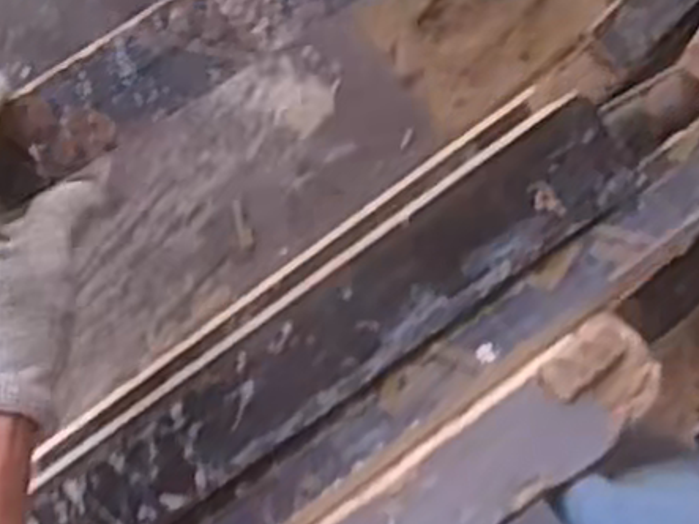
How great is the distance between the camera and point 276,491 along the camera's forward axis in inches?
25.47

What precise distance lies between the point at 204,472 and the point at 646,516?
0.222 metres

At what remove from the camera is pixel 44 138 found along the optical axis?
540 millimetres

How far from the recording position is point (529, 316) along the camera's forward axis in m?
0.650

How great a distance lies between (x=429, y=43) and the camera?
1380mm

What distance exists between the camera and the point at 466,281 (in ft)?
2.136

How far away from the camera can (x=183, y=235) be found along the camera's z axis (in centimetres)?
64.9

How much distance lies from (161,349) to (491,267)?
18.7 centimetres

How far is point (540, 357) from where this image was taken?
63.7 centimetres

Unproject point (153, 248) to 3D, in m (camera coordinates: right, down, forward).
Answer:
(-0.110, -0.007, 0.646)

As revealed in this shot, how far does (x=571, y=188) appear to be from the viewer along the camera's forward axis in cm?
65.4

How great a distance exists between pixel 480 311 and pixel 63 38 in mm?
274

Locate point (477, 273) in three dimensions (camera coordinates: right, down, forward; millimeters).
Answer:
(66, 5, 651)

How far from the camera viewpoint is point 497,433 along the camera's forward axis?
2.081ft

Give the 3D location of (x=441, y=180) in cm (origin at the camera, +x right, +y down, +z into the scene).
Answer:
(4.8, -4.5, 65.3)

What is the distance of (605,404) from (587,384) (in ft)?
0.057

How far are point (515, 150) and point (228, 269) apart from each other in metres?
0.168

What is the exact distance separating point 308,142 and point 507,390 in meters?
0.168
